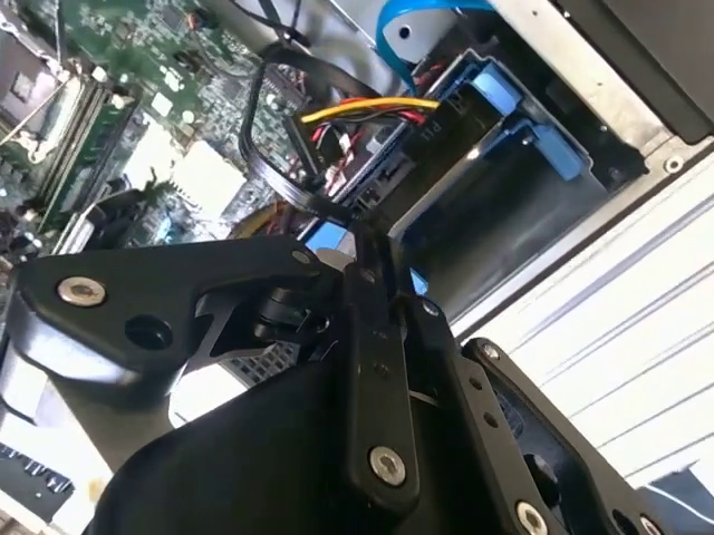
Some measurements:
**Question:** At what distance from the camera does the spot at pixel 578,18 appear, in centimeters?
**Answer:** 12.3

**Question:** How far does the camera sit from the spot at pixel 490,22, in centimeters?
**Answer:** 14.5

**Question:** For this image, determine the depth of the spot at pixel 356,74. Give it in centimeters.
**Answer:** 29.3

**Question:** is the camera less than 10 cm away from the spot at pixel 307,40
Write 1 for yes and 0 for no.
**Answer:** 0

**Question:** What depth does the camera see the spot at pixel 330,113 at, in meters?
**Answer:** 0.154

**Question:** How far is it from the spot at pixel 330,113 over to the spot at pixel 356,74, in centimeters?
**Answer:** 15.8

